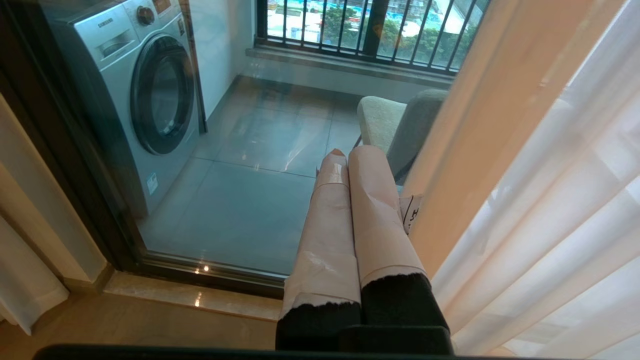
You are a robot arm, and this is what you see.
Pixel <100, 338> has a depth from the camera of 1.04 metres.
